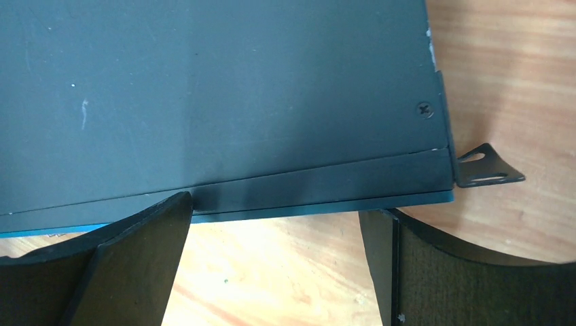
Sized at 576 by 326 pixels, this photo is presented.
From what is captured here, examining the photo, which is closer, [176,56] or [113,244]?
[113,244]

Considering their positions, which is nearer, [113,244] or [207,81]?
[113,244]

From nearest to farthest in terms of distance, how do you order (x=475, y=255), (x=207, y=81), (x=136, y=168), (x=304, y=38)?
(x=475, y=255) → (x=304, y=38) → (x=207, y=81) → (x=136, y=168)

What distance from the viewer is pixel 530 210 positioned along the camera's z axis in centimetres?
13.0

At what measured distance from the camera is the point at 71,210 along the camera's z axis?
0.20 meters

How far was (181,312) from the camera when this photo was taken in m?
0.24

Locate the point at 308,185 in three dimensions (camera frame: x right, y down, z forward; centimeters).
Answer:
(1.0, 1.0, 12.4)

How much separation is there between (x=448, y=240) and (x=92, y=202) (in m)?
0.20

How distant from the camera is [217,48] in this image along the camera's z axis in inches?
5.23

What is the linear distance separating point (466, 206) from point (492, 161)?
26 mm

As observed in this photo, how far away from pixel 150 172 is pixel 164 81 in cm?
5.1

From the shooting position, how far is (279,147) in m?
0.13

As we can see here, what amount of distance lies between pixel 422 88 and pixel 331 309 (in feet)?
0.48

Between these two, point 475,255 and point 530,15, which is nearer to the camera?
point 475,255

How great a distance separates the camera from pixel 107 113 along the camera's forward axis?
167 mm

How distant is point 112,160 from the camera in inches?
6.75

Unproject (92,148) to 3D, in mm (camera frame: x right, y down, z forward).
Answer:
(-118, -8, 177)

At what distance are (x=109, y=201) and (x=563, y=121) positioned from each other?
0.23 metres

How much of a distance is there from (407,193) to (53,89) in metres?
0.21

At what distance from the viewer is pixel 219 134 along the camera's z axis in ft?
0.46

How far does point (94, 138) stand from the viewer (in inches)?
6.87

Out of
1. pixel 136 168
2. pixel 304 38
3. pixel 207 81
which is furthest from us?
pixel 136 168

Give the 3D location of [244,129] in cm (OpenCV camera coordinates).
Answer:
(-1.9, -1.5, 13.3)
